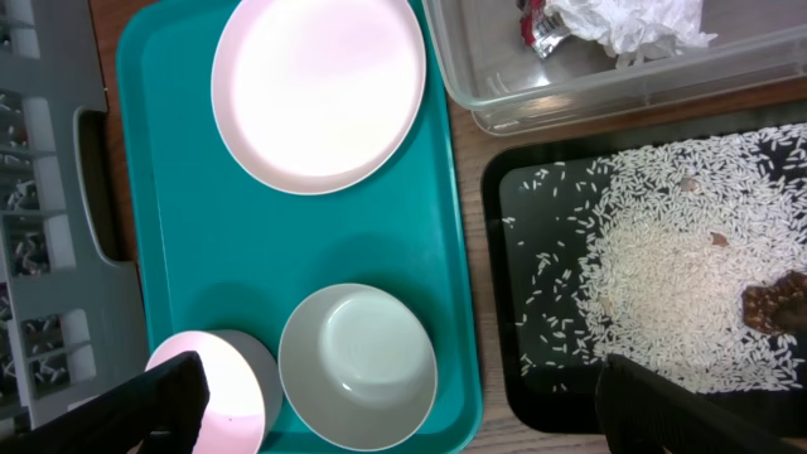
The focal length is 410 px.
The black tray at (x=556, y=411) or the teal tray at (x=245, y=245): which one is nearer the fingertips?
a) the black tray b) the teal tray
a)
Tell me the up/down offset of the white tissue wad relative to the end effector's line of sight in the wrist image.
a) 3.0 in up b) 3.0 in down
a)
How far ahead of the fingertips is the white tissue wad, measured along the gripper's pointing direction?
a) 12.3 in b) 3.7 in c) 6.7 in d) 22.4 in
c)
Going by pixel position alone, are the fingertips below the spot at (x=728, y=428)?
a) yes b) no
b)
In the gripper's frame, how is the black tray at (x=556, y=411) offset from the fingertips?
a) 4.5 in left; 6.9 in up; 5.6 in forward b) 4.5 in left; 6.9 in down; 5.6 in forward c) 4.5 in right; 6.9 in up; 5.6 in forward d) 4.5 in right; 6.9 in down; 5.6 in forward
d)
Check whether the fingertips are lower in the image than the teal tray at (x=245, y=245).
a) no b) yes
b)
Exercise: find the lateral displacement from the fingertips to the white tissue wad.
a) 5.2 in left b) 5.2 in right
b)
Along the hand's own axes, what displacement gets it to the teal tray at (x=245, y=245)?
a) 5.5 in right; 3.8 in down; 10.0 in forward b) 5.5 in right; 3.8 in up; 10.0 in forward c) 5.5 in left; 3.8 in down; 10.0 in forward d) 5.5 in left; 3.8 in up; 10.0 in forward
c)
